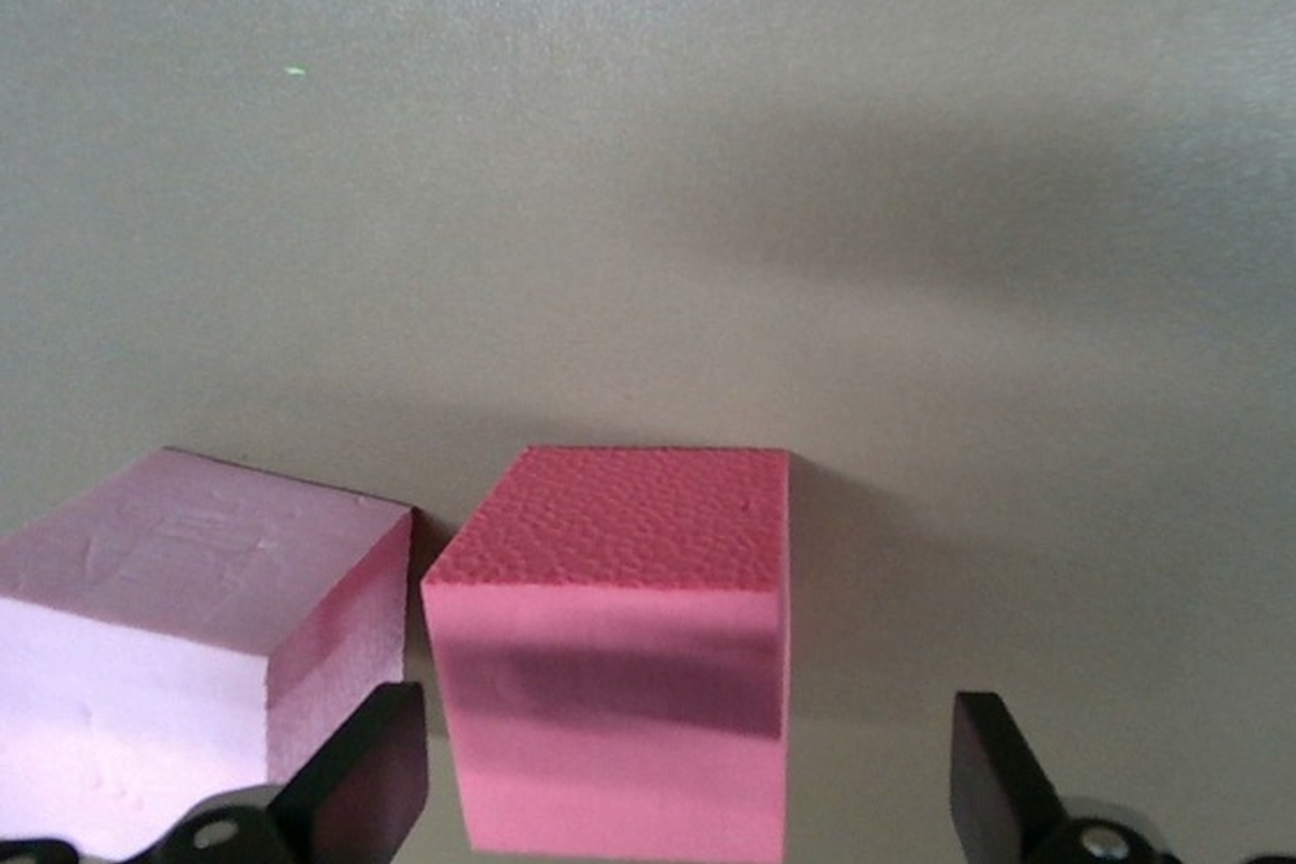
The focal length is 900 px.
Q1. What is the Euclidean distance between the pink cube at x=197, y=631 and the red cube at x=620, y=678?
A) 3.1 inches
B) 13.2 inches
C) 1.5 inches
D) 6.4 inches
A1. A

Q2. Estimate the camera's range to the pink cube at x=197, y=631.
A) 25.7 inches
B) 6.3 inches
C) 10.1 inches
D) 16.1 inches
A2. B

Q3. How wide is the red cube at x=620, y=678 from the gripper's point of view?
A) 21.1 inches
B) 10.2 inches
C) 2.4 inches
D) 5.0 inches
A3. C

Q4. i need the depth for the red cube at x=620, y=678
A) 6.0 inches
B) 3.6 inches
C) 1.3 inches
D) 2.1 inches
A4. A

